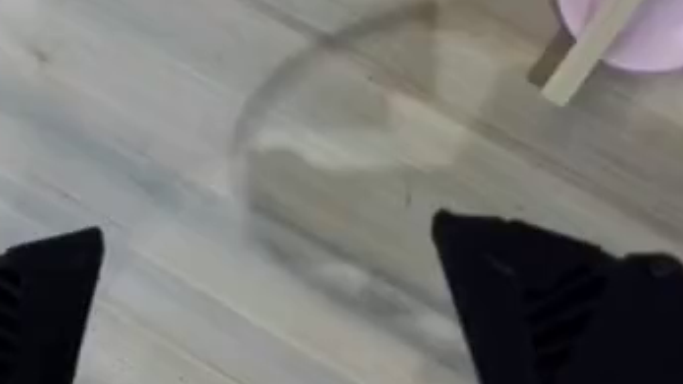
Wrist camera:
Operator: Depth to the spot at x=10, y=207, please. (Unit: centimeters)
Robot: The camera is 38.3 cm from the spot at x=10, y=207.
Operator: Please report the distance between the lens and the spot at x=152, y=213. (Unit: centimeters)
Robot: Roughly 37.5 cm.
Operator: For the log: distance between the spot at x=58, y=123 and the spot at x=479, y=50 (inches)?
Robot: Roughly 8.5 in.
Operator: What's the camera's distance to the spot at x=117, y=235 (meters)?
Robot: 0.380 m.
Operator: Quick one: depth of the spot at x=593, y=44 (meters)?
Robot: I'd say 0.319 m.
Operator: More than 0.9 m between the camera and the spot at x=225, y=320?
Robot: Nope.
